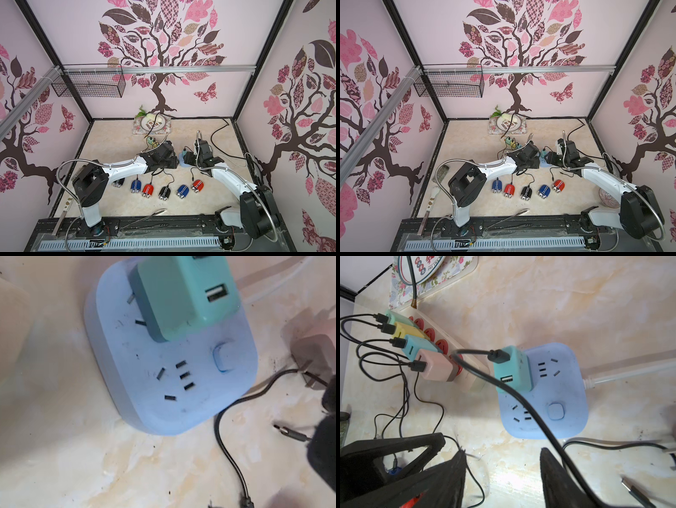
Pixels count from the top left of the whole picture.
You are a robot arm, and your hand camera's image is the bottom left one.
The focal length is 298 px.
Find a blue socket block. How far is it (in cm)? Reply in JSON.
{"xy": [163, 396], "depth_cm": 16.3}
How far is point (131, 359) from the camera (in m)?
0.157
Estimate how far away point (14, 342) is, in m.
0.137
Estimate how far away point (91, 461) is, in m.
0.173
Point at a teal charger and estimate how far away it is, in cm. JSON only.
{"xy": [186, 286], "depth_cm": 12.2}
